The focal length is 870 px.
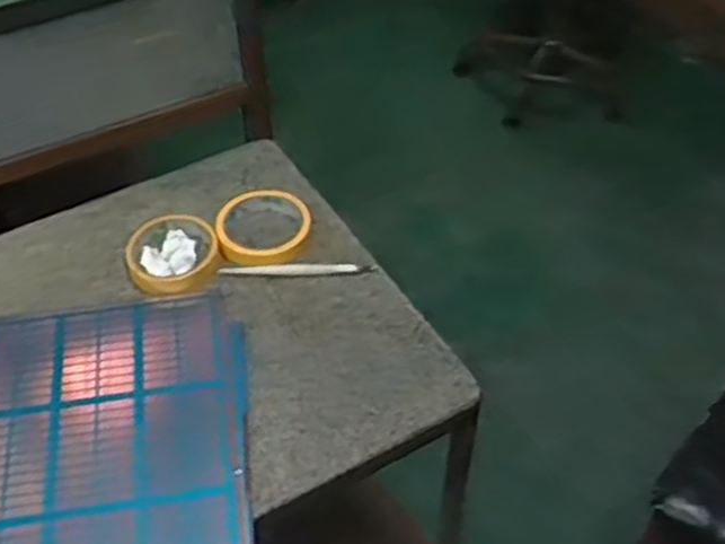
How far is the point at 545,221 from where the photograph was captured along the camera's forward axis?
1692 millimetres

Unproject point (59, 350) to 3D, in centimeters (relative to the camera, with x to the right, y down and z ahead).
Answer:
(-27.3, 7.0, 77.2)

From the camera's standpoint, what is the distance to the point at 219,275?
831 mm

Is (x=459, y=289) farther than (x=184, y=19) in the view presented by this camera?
Yes

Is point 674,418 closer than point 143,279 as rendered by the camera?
No

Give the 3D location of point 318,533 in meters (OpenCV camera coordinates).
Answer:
(-0.051, 0.305, 1.012)

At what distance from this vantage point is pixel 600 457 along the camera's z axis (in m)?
1.37

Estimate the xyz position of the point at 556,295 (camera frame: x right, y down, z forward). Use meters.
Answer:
(0.326, 0.039, 1.470)

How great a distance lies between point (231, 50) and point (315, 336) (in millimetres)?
313

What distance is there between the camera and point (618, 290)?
169.9 cm

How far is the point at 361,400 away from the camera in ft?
2.44

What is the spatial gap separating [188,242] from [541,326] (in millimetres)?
788

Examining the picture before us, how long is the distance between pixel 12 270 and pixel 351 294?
329mm

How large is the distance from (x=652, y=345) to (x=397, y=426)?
2.659 ft

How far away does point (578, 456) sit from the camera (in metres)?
1.38

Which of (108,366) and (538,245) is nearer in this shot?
(108,366)

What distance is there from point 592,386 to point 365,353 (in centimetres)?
66.8

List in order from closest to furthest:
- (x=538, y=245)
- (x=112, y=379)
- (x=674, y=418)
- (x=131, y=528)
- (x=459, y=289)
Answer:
(x=131, y=528), (x=112, y=379), (x=674, y=418), (x=459, y=289), (x=538, y=245)

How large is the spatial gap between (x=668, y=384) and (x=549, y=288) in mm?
245

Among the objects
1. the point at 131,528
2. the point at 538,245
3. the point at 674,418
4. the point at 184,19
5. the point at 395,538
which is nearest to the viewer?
the point at 131,528

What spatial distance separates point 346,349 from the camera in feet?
2.56

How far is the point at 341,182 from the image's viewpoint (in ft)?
6.40

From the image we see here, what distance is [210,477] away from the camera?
2.219ft
